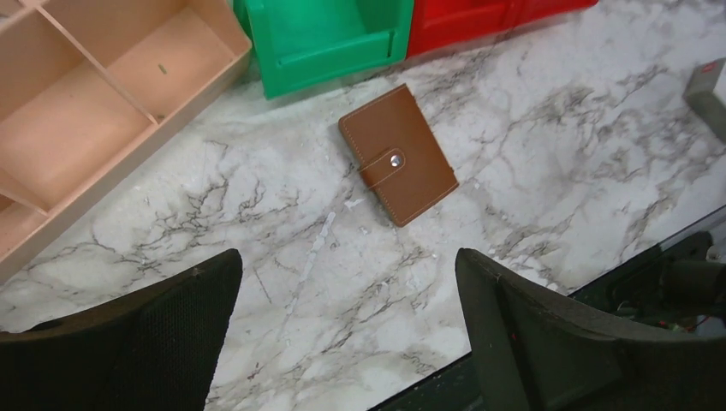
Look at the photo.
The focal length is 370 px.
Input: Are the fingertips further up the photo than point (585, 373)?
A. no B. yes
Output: B
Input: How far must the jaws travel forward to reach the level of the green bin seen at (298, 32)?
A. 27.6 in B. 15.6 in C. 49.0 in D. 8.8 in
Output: D
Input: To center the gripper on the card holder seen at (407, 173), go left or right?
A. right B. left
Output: A
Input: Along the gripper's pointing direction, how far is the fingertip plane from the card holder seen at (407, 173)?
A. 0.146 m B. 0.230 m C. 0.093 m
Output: A
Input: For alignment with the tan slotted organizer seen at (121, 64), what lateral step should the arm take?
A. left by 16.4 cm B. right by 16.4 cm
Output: A
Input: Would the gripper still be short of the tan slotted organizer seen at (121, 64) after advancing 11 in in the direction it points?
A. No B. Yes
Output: A
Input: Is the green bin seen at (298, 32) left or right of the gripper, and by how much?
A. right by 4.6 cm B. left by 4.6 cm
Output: B
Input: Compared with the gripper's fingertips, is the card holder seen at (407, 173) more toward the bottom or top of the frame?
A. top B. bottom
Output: A
